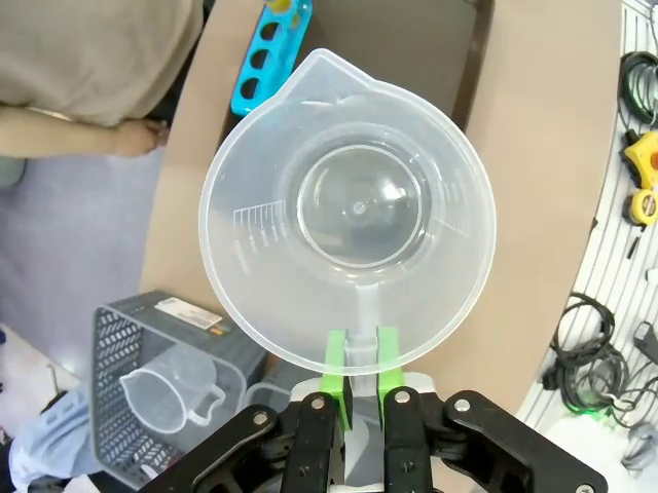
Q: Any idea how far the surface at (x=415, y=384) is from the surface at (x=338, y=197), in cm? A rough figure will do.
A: The distance is about 10 cm.
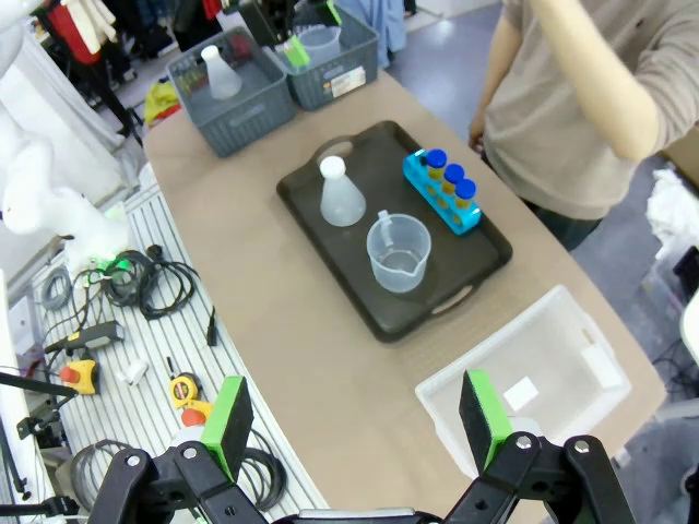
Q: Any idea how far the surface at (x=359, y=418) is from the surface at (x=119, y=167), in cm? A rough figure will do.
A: The distance is about 216 cm.
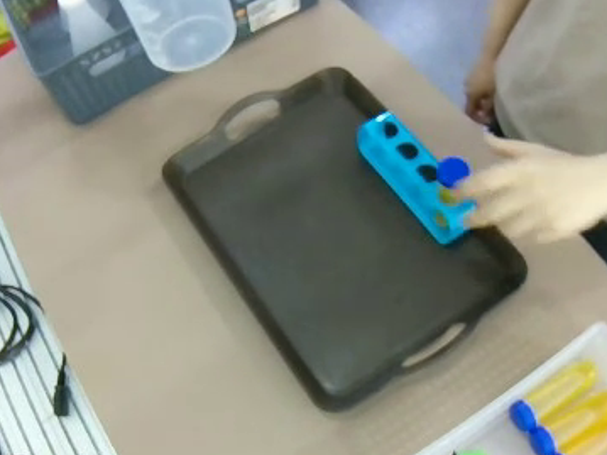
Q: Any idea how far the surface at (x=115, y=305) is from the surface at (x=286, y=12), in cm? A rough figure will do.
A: The distance is about 50 cm.
